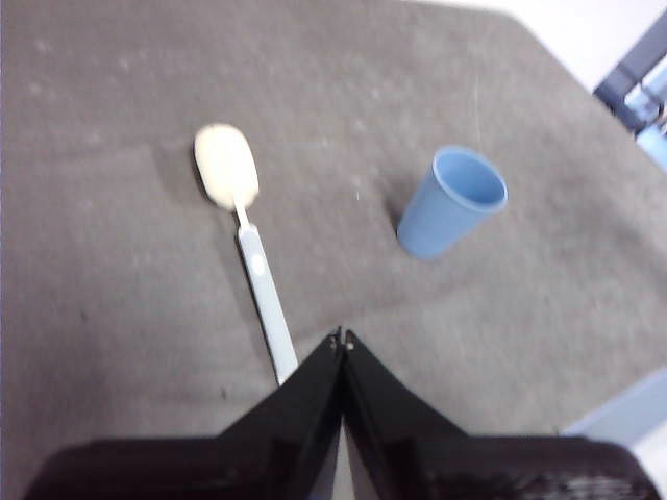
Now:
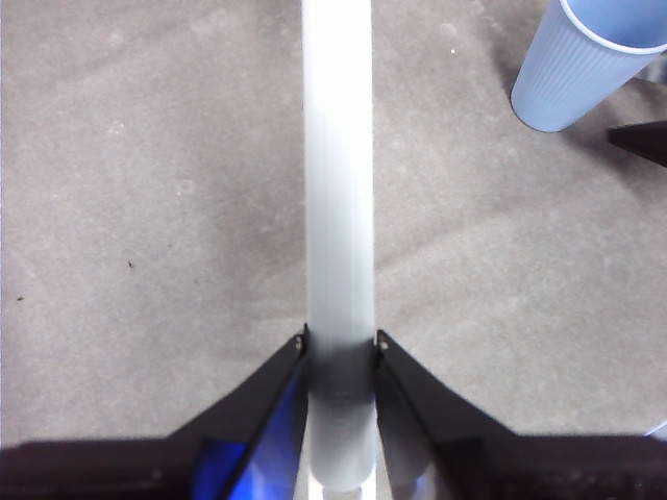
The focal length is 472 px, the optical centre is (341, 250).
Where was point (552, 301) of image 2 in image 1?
[427, 376]
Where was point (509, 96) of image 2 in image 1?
[395, 231]
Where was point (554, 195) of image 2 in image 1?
[427, 301]
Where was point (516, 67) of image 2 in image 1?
[400, 213]
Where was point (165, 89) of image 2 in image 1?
[134, 183]
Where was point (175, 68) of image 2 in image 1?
[145, 169]
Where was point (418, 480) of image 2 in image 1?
on the gripper
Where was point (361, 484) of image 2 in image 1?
moved
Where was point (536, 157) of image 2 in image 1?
[414, 274]
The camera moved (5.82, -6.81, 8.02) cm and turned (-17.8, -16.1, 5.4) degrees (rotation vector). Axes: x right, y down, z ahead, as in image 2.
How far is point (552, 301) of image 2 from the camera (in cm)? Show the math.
In image 1: (427, 376)
Lens distortion: small
Corrected for the turn = (427, 376) rotated by (17.8, 16.1, -5.4) degrees = (577, 215)
Disparity in y = 215 - 301 = -86 px
Pixels from centre = 215 - 250 = -35 px
Depth = (focal length * move down - pixels from centre * move ahead) / disparity = (472 * (-6.81) - (-35) * 8.02) / (-86) = (-3214.32 - (-280.7)) / (-86) = -2933.62 / (-86) = 34.1 cm
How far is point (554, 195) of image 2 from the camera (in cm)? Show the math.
In image 1: (427, 301)
Lens distortion: small
Corrected for the turn = (427, 301) rotated by (17.8, 16.1, -5.4) degrees = (577, 133)
Disparity in y = 133 - 195 = -62 px
Pixels from centre = 133 - 250 = -117 px
Depth = (focal length * move down - pixels from centre * move ahead) / disparity = (472 * (-6.81) - (-117) * 8.02) / (-62) = (-3214.32 - (-938.34)) / (-62) = -2275.98 / (-62) = 36.7 cm
